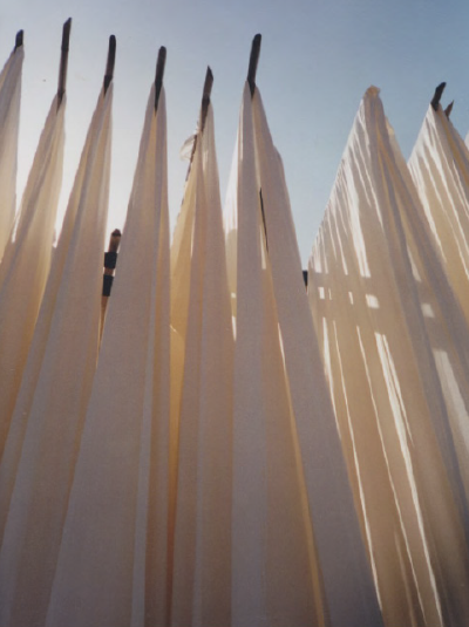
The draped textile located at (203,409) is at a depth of 234 cm.
